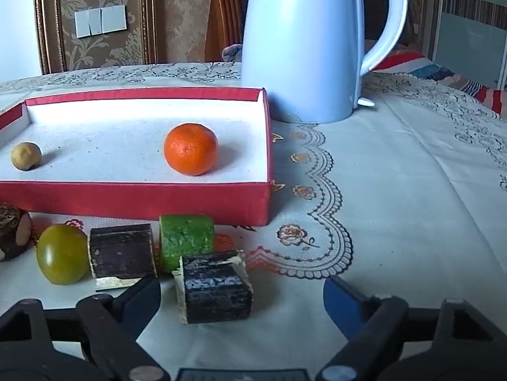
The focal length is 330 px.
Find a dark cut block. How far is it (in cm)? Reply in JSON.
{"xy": [215, 289], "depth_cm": 13.5}
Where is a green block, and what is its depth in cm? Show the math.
Location: (187, 241)
Edge pixels: (160, 243), (213, 243)
Apparent size = 213 - 160 = 53 px
Actual size ≈ 2.7 cm
Depth = focal length × actual size / apparent size = 330 × 2.7 / 53 = 16.8 cm
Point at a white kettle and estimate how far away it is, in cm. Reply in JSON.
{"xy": [310, 22], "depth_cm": 31.5}
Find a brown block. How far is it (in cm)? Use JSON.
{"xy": [123, 252], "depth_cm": 15.3}
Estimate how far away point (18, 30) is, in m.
0.741
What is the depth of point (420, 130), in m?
0.361
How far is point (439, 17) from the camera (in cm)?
259.0
